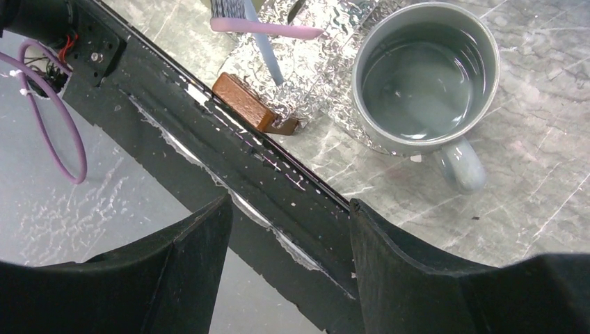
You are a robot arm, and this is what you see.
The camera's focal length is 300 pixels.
(1) From the wrist camera view, how far is the grey mug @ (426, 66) from the fingertips (centimetres)? Round it. Number only.
Solution: 19
